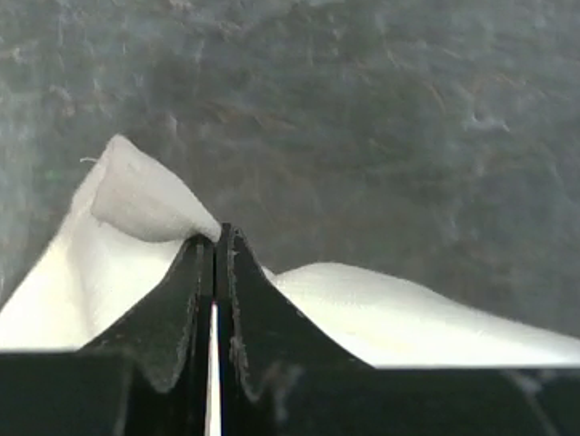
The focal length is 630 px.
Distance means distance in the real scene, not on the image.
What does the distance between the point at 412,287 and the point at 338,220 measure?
0.227 feet

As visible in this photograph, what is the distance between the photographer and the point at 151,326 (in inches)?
3.55

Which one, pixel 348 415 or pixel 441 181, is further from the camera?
pixel 441 181

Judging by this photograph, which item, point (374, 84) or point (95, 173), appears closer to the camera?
point (95, 173)

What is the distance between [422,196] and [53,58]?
0.751ft

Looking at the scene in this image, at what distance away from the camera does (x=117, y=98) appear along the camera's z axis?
31.9cm

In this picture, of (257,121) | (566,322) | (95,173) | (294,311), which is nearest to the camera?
(294,311)

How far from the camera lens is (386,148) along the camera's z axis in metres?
0.377

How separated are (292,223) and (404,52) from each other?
0.118 m

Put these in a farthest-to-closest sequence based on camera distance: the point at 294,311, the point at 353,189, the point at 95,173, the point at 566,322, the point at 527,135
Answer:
1. the point at 566,322
2. the point at 527,135
3. the point at 353,189
4. the point at 95,173
5. the point at 294,311

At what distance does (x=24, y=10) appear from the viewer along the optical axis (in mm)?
293

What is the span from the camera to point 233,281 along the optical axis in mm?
112

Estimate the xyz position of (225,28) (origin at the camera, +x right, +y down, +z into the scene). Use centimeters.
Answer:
(-3.5, -10.1, 32.7)

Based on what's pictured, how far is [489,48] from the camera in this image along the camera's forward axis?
381mm

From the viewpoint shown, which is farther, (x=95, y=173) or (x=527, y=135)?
(x=527, y=135)

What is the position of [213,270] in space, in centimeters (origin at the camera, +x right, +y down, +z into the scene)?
(-1.5, 1.0, 12.2)

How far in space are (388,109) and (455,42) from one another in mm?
57

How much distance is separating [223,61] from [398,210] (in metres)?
0.141

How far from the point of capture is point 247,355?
0.264 feet

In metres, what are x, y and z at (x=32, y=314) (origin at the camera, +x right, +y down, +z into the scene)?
(-0.139, 0.053, 0.332)

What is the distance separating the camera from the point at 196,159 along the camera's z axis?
342 millimetres

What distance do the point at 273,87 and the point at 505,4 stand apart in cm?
15.1

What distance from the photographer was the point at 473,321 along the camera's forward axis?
16.69 inches
